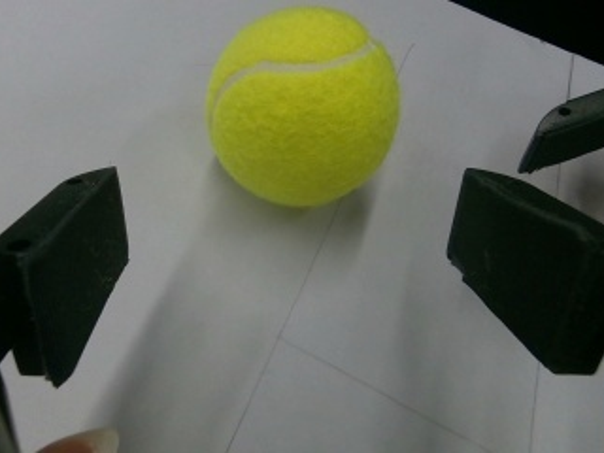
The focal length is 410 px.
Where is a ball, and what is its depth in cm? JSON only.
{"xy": [306, 104], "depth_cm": 11.5}
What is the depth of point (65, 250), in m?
0.075
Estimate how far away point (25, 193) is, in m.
0.147
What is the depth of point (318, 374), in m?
0.137
